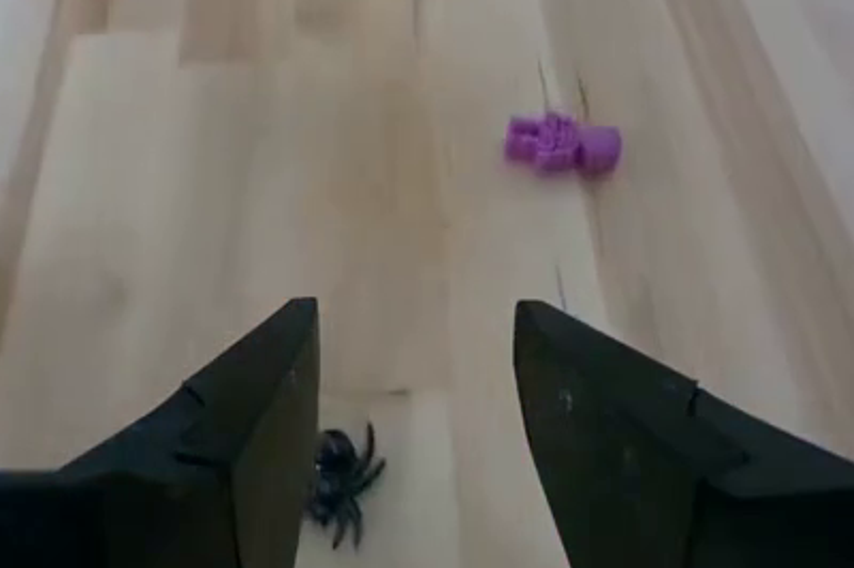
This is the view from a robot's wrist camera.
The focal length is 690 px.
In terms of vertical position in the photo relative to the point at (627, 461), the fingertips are further up.
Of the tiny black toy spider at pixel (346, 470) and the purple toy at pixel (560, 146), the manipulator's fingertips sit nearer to the tiny black toy spider.
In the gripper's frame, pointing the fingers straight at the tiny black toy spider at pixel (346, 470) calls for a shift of 0.5 inches to the left and 2.7 inches down.
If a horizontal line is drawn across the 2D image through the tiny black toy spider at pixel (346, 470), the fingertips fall above it.
